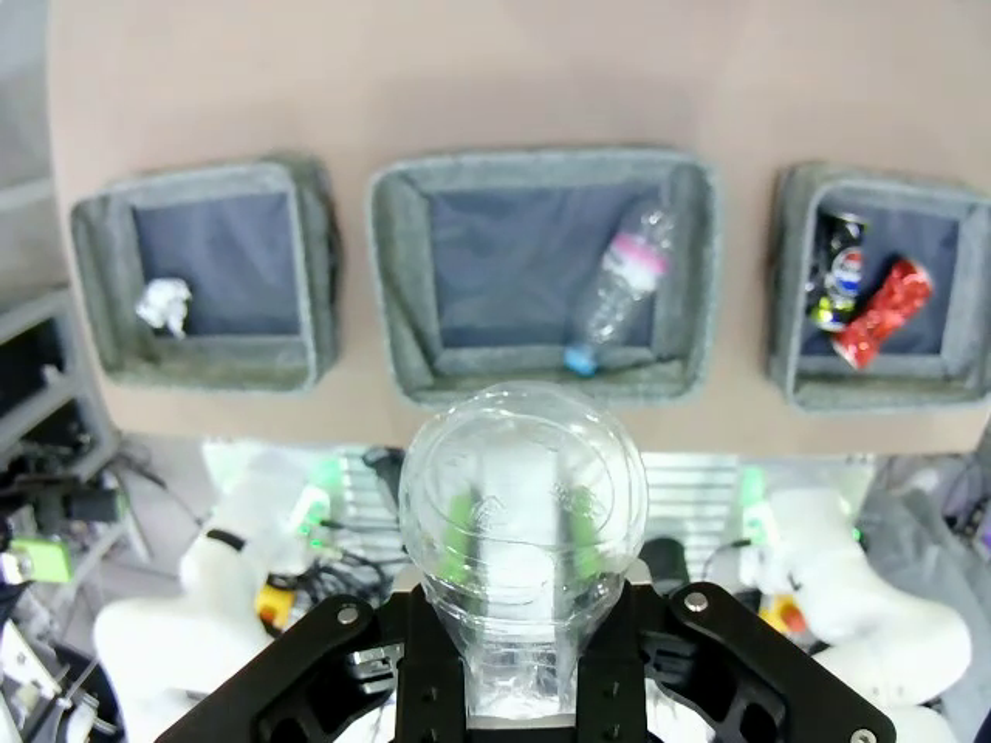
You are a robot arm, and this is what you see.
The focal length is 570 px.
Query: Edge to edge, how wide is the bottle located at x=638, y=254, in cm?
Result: 4.8 cm.
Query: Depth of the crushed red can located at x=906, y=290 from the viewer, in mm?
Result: 447 mm.
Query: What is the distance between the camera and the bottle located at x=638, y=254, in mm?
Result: 458 mm.
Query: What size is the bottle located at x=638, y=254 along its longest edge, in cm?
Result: 17.4 cm.
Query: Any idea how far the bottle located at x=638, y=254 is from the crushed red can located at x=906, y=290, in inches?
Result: 11.2 in.
